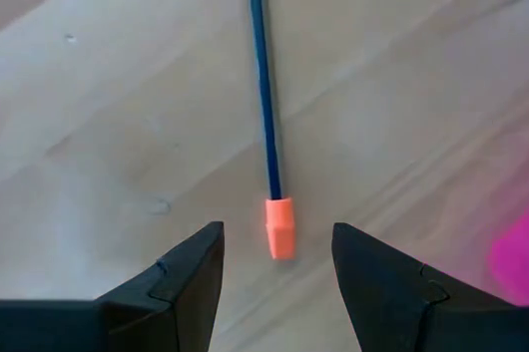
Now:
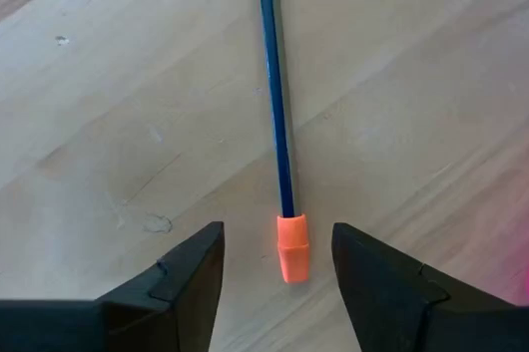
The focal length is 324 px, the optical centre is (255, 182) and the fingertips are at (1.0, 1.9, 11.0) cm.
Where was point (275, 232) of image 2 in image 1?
[265, 213]
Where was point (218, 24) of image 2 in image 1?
[212, 24]
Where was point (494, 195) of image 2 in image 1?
[463, 181]
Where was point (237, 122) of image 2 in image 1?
[229, 114]
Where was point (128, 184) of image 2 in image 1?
[129, 171]
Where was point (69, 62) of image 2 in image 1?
[75, 59]
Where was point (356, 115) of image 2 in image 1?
[337, 108]
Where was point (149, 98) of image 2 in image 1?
[148, 92]
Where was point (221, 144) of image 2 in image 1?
[214, 133]
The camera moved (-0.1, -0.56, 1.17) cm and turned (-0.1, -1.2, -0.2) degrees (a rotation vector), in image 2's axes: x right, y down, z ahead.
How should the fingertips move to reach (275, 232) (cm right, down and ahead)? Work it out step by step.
Same point in image 1: (265, 213)
Lens distortion: small
With the camera's turn undone = (265, 213) rotated by (0.1, 1.2, 0.2) degrees = (272, 213)
Shift in y = 213 - 232 = -19 px
Pixels from centre = 213 - 182 = 31 px
Depth = (focal length * move down - pixels from centre * move ahead) / shift = (324 * (-0.56) - 31 * 1.17) / (-19) = (-181.44 - 36.27) / (-19) = -217.71 / (-19) = 11.5 cm
Right of the camera = (x - centre x) * depth / focal length = (275 - 255) * 11.5 / 324 = 0.7 cm
Down from the camera = (y - centre y) * depth / focal length = (232 - 182) * 11.5 / 324 = 1.8 cm
Offset = (right, down, depth) - fingertips = (0.7, 1.8, 11.5) - (1.0, 1.9, 11.0) = (-0.3, -0.1, 0.5) cm
Between the fingers? yes
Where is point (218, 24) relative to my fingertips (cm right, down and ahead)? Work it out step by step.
Same point in image 1: (212, 24)
Lens distortion: small
With the camera's turn undone = (212, 24) rotated by (0.1, 1.2, 0.2) degrees = (219, 24)
Shift in x = 219 - 218 = 1 px, too small to triangulate
Depth ≈ 11.2 cm
Right of the camera = (x - centre x) * depth / focal length = (218 - 255) * 11.2 / 324 = -1.3 cm
Down from the camera = (y - centre y) * depth / focal length = (24 - 182) * 11.2 / 324 = -5.5 cm
Offset = (right, down, depth) - fingertips = (-1.3, -5.5, 11.2) - (1.0, 1.9, 11.0) = (-2.3, -7.4, 0.2) cm
Between the fingers? no
